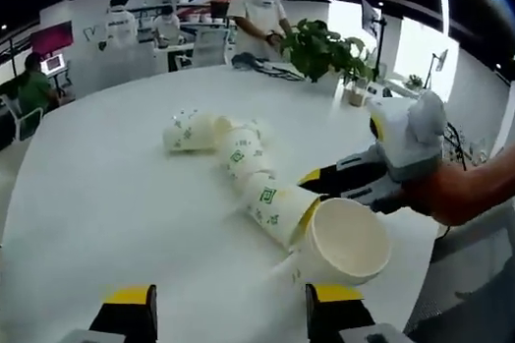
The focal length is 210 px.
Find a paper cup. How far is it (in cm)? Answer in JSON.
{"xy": [190, 133], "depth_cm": 33.3}
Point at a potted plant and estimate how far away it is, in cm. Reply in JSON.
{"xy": [318, 51], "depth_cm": 57.1}
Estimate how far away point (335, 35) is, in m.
0.56
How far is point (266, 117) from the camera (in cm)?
50.4
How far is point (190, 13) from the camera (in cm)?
384.2
